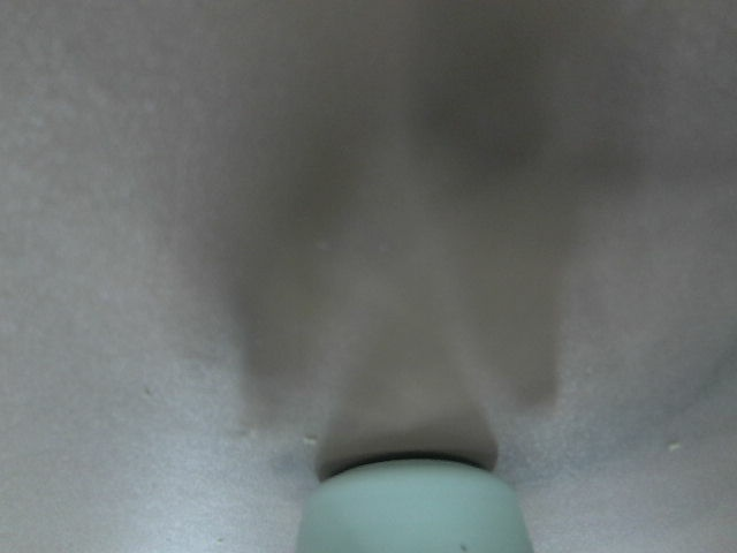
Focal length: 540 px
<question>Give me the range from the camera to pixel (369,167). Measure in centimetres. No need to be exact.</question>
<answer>around 6 cm</answer>
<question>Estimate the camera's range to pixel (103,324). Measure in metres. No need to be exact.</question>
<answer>around 0.09 m</answer>
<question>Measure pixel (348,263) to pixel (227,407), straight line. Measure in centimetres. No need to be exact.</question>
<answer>around 5 cm</answer>
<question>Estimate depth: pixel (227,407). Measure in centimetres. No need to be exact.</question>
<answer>around 11 cm</answer>
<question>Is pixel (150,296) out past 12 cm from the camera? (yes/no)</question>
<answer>no</answer>
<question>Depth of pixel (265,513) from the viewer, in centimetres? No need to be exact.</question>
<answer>around 16 cm</answer>
